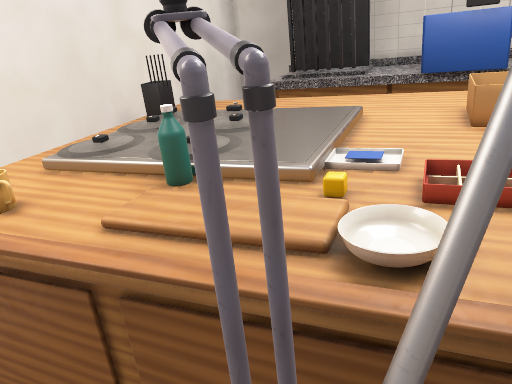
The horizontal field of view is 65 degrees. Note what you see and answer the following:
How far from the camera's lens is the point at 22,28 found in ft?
5.931

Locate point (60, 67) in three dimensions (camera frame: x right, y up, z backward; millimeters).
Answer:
(-970, 618, -2001)

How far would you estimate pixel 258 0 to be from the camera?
350.3 centimetres

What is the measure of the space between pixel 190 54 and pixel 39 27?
6.571ft

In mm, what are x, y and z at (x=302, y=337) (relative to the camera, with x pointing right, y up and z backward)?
(77, -242, -670)

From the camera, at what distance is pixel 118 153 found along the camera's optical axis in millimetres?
1347

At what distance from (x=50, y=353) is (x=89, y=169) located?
1.889ft

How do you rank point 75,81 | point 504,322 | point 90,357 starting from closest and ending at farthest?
point 504,322, point 90,357, point 75,81

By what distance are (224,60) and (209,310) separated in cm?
311.3

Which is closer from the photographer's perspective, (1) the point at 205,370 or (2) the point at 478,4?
(1) the point at 205,370

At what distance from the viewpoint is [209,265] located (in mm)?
694

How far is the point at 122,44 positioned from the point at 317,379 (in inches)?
88.89

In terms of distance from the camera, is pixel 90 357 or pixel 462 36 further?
pixel 462 36

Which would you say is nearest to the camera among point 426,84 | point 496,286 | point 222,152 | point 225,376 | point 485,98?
point 496,286

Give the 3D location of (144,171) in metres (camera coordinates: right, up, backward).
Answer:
(-0.343, 0.063, -1.240)

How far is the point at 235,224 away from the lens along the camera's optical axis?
2.610ft

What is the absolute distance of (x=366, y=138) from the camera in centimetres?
137.6

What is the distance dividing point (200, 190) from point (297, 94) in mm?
2833

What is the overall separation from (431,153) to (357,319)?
758mm

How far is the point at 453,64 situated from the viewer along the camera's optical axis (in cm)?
248.0

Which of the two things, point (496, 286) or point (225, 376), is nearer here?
point (496, 286)

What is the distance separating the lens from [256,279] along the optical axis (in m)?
0.640

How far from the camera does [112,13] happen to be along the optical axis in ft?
7.543
